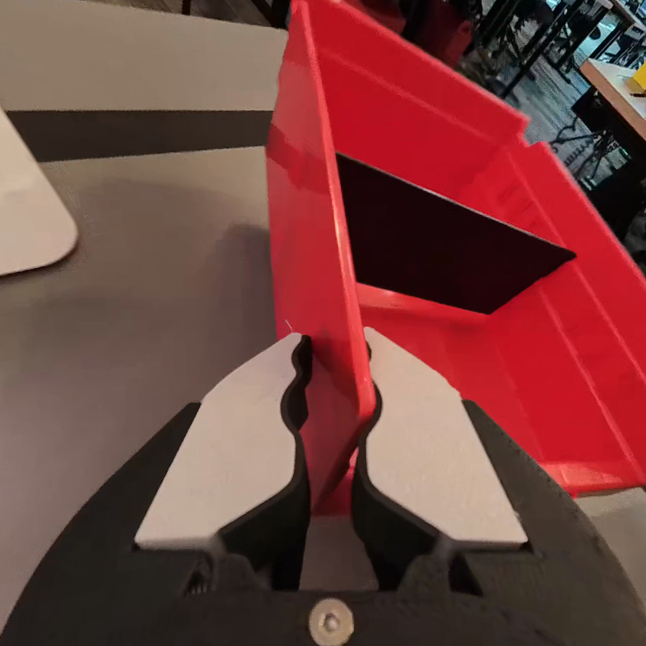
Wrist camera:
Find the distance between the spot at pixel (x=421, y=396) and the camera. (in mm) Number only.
92
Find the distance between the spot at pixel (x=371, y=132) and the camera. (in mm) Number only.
303
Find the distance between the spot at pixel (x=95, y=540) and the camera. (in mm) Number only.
59
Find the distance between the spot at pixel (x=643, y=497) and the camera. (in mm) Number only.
347
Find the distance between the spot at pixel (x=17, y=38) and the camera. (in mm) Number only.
322
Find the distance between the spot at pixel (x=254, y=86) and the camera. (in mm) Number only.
430
